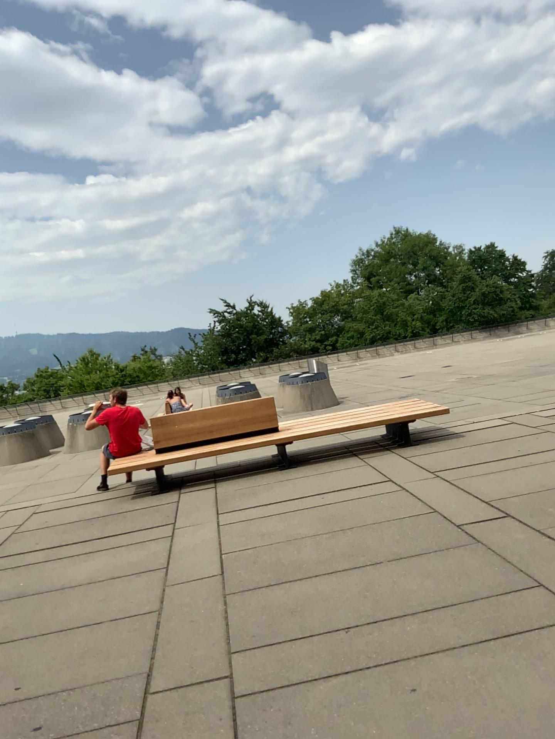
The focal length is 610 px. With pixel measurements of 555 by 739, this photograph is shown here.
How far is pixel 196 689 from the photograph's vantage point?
2.79 meters

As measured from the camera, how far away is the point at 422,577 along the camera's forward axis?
3598 millimetres

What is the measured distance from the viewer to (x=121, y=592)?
4.09 meters

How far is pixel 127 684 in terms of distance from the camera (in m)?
2.93

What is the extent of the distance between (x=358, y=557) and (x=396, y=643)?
3.76ft

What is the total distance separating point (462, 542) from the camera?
402 centimetres

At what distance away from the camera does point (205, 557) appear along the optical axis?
14.8ft

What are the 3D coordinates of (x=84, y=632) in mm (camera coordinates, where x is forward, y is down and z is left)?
(3576, 1545, 1135)

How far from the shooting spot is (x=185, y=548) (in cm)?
477

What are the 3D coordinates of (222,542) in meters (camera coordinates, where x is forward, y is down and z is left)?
(4.78, 1.37, 0.44)

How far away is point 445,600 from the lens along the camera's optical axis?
3268 mm

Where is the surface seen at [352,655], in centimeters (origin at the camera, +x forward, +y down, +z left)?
(287, 135, -35)

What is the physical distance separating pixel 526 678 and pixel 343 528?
2.25 meters

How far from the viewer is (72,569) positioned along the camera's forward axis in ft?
15.4
